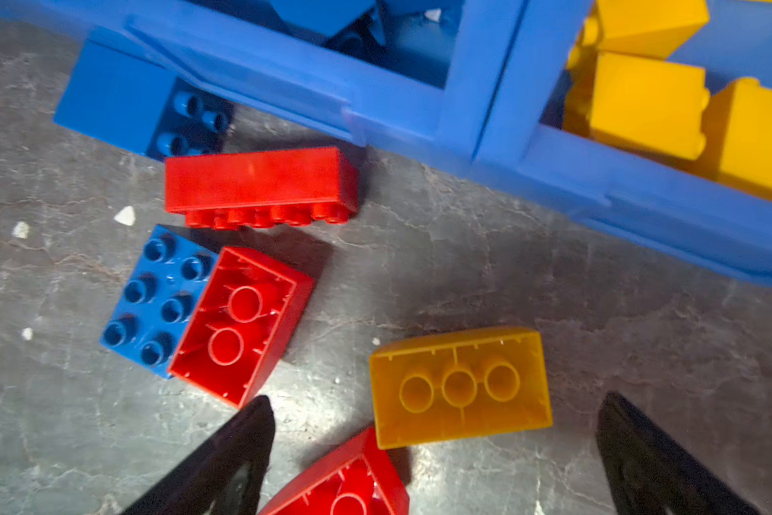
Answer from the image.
Is pulling the yellow square brick seen at (642, 110) to the left in the photo a way to move it away from the yellow lego seen at (461, 384)?
A. yes
B. no
B.

Which direction, right or left, should a viewer glance to move from the yellow lego seen at (461, 384) over to the yellow square brick seen at (642, 110) in this picture?
A. left
B. right
B.

